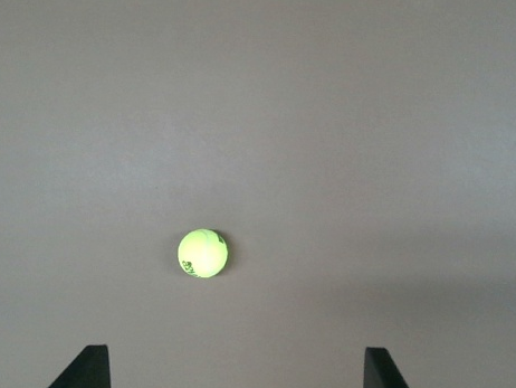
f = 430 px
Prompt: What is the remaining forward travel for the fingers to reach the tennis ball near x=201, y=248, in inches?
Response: About 16.6 in along the axis.

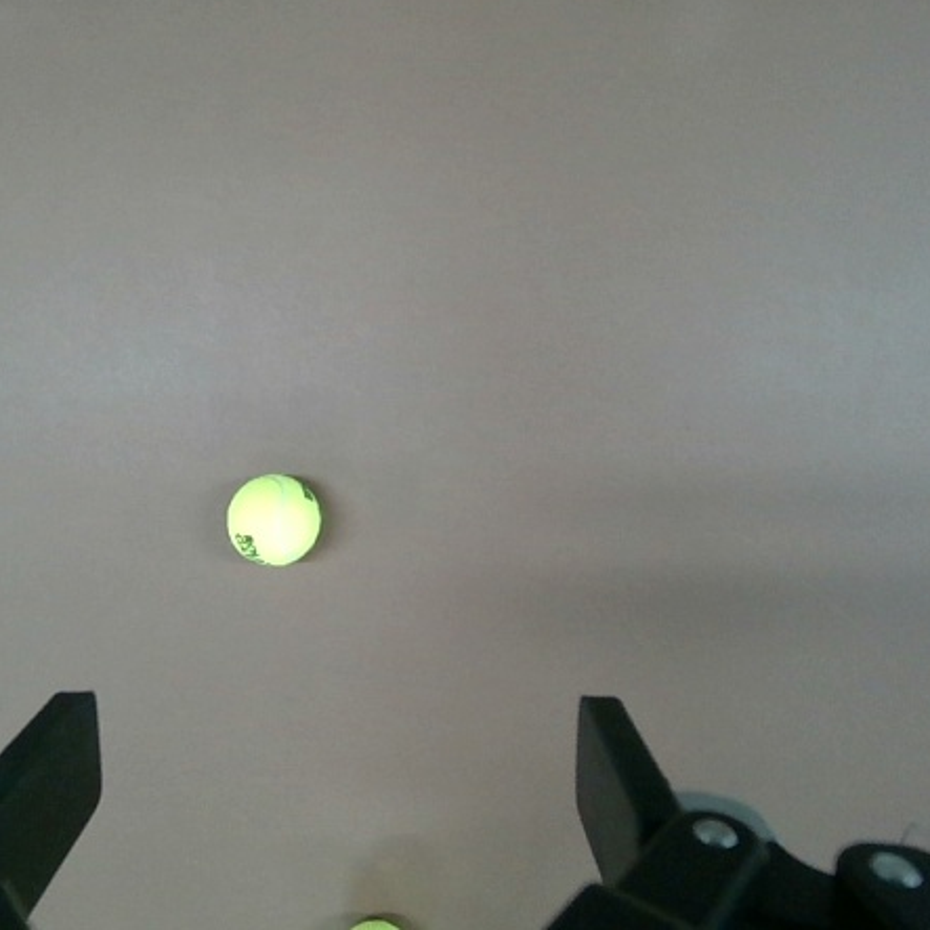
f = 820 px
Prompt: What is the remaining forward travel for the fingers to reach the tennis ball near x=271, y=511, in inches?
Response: About 16.6 in along the axis.

